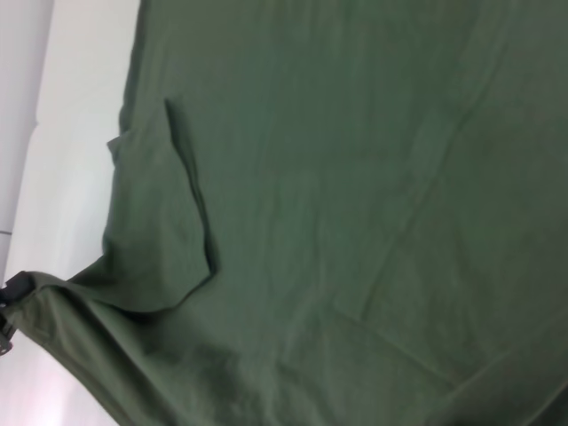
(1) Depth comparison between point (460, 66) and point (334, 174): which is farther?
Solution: Point (334, 174)
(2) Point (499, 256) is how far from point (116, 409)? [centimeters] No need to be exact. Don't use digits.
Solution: Thirty-four centimetres
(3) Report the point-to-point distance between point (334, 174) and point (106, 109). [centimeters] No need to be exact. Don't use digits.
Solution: Thirty-eight centimetres
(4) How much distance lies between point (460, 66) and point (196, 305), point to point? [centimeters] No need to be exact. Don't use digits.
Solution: Twenty-four centimetres
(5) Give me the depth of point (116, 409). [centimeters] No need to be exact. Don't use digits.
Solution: Forty-four centimetres
